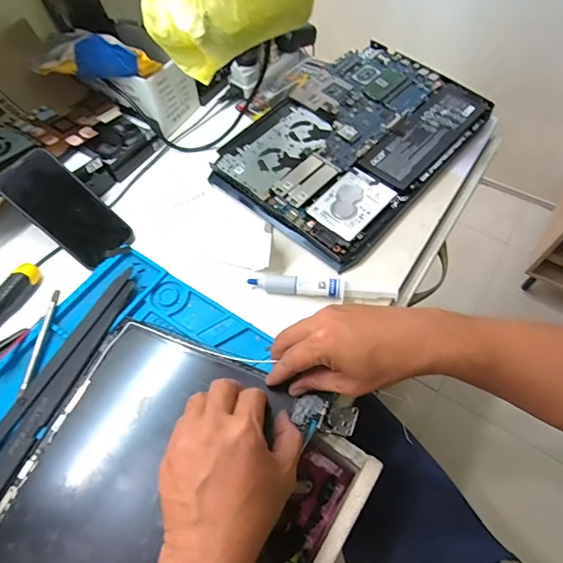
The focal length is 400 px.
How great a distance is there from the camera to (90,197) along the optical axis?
49.3 cm

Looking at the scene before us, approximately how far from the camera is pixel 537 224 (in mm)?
1398

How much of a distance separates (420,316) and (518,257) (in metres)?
1.27

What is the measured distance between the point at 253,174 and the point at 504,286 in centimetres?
122.2

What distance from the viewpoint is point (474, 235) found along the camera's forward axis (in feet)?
4.50

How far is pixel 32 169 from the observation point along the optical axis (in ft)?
1.53

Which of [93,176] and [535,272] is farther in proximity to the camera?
[535,272]

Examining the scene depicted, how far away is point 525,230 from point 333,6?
3.856 ft

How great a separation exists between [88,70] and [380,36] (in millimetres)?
1581

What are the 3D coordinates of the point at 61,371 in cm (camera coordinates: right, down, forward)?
(-23.3, 9.6, 42.0)

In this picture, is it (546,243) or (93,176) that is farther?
(546,243)

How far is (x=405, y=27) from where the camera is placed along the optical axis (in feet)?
5.28

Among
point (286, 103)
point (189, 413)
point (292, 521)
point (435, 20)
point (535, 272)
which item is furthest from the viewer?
point (435, 20)

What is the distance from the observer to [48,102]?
56.9 centimetres

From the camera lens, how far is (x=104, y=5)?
0.61 m

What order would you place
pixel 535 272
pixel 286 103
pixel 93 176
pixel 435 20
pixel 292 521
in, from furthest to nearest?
1. pixel 435 20
2. pixel 535 272
3. pixel 286 103
4. pixel 93 176
5. pixel 292 521

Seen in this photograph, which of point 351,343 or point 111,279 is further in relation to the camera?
point 111,279

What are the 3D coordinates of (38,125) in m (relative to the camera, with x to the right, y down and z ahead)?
(-0.333, -0.213, 0.543)

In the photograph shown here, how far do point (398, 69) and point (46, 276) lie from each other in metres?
0.60

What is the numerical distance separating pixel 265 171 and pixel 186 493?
400mm

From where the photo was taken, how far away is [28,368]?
0.43 meters

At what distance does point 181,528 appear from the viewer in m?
0.27

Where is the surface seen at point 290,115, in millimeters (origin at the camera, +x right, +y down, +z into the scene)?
(14, -250, 597)
